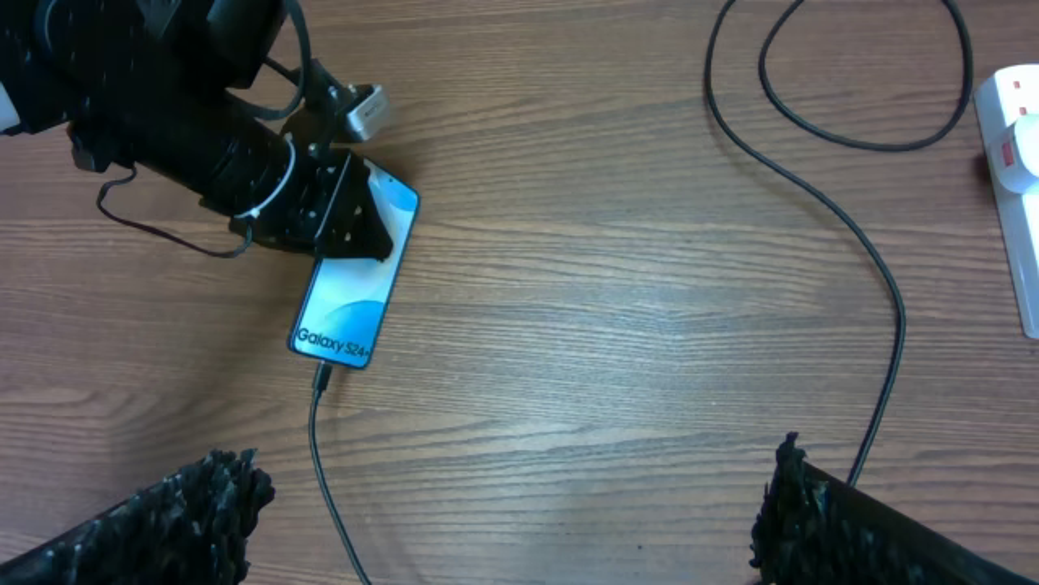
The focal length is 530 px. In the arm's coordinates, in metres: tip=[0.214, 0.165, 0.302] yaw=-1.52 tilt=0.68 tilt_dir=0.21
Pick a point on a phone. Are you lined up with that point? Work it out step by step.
Phone: at (333, 335)
Going straight down, the gripper lands at: (567, 437)
Gap right in the picture ≈ -0.180 m
Gap up in the picture ≈ 0.075 m
Picture right, in the arm's axes = (cos(yaw), sin(yaw)) = (cos(-1.52), sin(-1.52)) = (0.051, -0.999)
Picture up, in the arm's axes = (-sin(yaw), cos(yaw)) = (0.999, 0.051)
Move = gap right · picture right + gap up · picture up = -0.180 · (0.051, -0.999) + 0.075 · (0.999, 0.051) = (0.066, 0.184) m
Goal = tip + move = (0.214, 0.165) + (0.066, 0.184) = (0.280, 0.349) m
Distance to move = √(0.066² + 0.184²) = 0.195 m
Lined up (within 0.02 m)? 0.195 ≥ 0.02, so no
